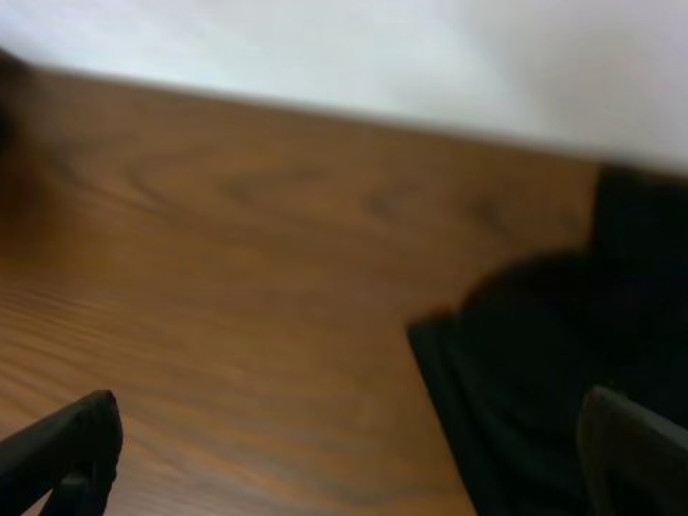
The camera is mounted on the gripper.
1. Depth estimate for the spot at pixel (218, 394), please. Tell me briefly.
About 14.9 inches.
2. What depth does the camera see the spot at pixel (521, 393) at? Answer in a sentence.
The camera is 14.0 inches from the spot at pixel (521, 393).
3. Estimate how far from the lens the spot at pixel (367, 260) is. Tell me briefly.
Around 16.2 inches.
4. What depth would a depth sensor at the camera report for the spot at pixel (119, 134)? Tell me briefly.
Depth: 19.0 inches.
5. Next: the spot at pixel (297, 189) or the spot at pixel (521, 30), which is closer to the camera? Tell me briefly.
Should be the spot at pixel (521, 30).
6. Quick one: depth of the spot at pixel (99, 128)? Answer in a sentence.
It's roughly 19.2 inches from the lens.
